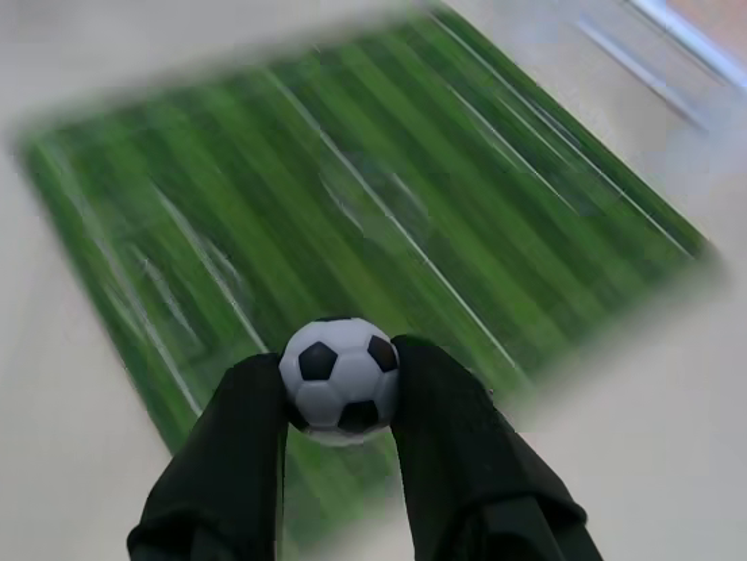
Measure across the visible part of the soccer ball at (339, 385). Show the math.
Actual size ≈ 2.2 cm
Edges: (335, 319), (344, 445)
Apparent size = √((344 - 335)² + (445 - 319)²) = 126 px
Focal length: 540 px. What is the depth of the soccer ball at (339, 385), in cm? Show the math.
Depth = focal length · actual size / apparent size = 540 · 2.2 / 126 = 9.4 cm
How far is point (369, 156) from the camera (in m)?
0.23
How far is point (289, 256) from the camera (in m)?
0.20
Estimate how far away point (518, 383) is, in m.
0.19
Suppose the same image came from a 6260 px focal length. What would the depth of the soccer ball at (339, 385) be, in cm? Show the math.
Depth = focal length · actual size / apparent size = 6260 · 2.2 / 126 = 109.3 cm
